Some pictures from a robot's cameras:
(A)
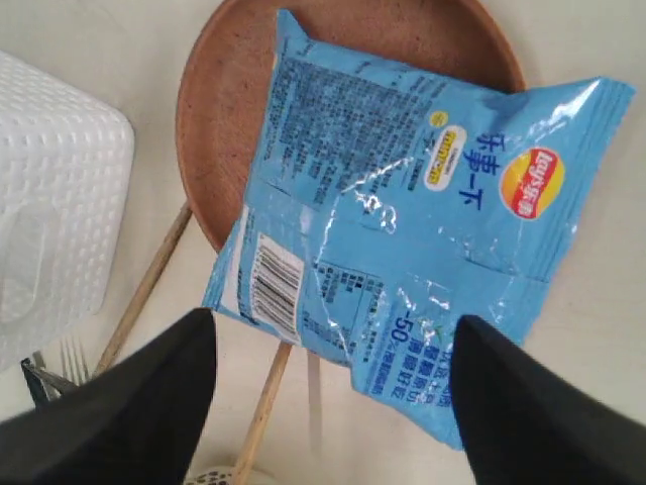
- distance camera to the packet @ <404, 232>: 0.157 m.
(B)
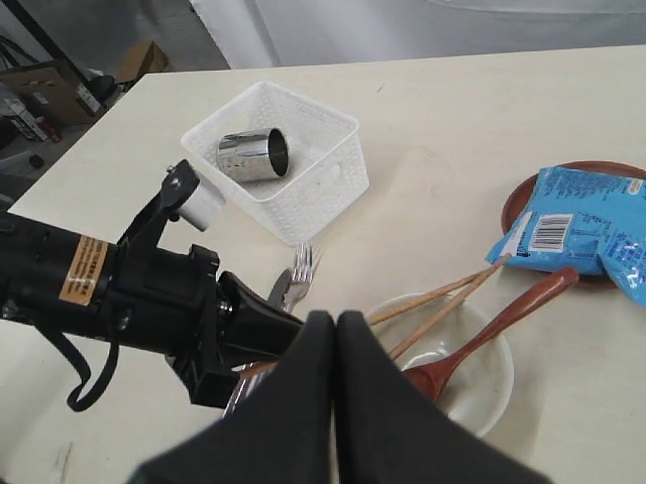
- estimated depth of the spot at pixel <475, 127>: 0.609 m.
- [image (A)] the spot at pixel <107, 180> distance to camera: 0.242 m.
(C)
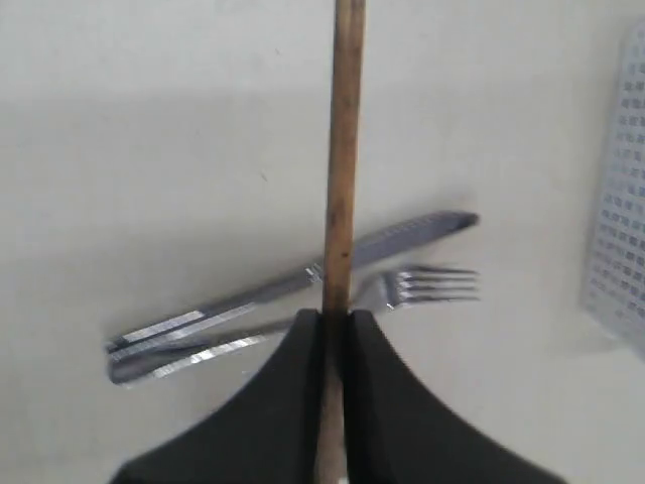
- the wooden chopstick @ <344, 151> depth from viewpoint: 0.106 m.
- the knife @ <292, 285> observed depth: 0.275 m.
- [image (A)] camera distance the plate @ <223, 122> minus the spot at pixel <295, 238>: 0.055 m.
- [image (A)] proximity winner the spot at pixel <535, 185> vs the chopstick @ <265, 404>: The spot at pixel <535, 185>.
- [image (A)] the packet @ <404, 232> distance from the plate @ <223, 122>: 0.111 m.
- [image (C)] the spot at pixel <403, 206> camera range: 0.279 m.
